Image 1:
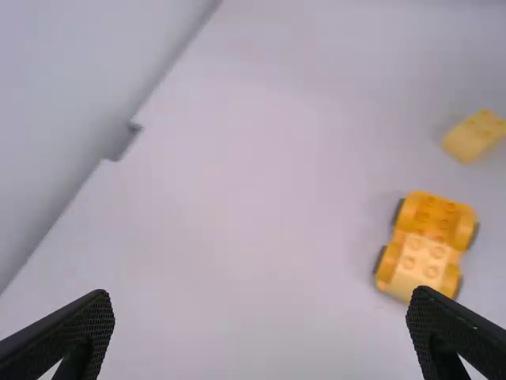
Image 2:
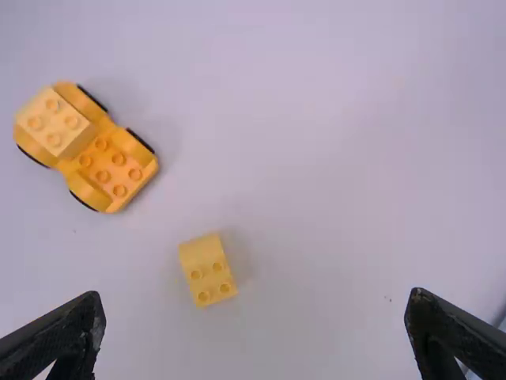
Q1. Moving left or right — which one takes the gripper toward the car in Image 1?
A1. Right.

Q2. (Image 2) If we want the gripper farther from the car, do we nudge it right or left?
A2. Right.

